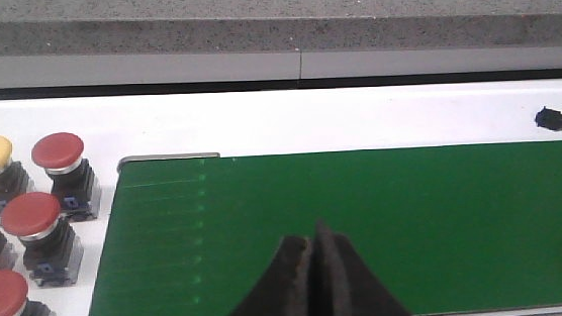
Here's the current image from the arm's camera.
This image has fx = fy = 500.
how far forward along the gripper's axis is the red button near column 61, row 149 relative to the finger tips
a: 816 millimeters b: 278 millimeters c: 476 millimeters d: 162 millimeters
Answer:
b: 278 millimeters
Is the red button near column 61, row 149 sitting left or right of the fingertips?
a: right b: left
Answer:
b: left
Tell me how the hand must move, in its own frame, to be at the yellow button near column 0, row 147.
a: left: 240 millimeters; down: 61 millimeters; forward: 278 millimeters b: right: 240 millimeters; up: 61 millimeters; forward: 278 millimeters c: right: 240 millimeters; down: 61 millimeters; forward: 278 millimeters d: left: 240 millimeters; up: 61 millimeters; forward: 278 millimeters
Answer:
a: left: 240 millimeters; down: 61 millimeters; forward: 278 millimeters
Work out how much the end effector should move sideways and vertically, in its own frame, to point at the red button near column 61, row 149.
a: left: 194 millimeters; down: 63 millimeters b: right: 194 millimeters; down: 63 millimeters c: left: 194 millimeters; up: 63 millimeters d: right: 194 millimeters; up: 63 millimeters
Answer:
a: left: 194 millimeters; down: 63 millimeters
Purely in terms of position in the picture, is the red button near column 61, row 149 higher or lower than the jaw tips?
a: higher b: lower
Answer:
a: higher
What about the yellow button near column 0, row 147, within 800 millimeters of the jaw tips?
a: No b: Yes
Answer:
b: Yes
